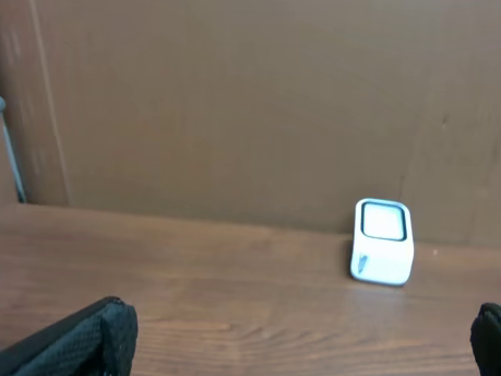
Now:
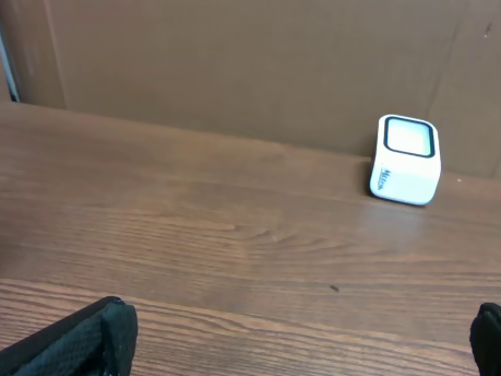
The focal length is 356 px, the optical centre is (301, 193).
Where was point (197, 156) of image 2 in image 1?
[191, 249]
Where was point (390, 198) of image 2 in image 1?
[370, 280]
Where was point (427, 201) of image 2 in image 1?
[404, 281]
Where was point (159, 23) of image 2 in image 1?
[154, 128]
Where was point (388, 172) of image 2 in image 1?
[365, 257]
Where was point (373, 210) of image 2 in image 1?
[355, 294]
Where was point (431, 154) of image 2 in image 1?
[404, 238]
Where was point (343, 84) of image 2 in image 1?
[322, 172]
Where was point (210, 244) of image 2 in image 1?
[206, 347]
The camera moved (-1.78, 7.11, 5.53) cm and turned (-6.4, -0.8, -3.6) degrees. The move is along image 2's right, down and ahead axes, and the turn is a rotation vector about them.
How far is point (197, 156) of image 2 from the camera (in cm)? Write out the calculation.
In image 1: (191, 249)
Lens distortion: small
Without the rotation = (191, 249) rotated by (6.4, 0.8, 3.6) degrees = (195, 202)
Shift in y = 202 - 156 = 46 px
Pixels from centre = 202 - 193 = 9 px
Depth = (focal length * move down - pixels from centre * move ahead) / shift = (356 * 7.11 - 9 * 5.53) / 46 = (2531.16 - 49.77) / 46 = 2481.39 / 46 = 53.9 cm
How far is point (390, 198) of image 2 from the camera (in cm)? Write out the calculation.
In image 1: (370, 280)
Lens distortion: small
Without the rotation = (370, 280) rotated by (6.4, 0.8, 3.6) degrees = (369, 243)
Shift in y = 243 - 198 = 45 px
Pixels from centre = 243 - 193 = 50 px
Depth = (focal length * move down - pixels from centre * move ahead) / shift = (356 * 7.11 - 50 * 5.53) / 45 = (2531.16 - 276.5) / 45 = 2254.66 / 45 = 50.1 cm
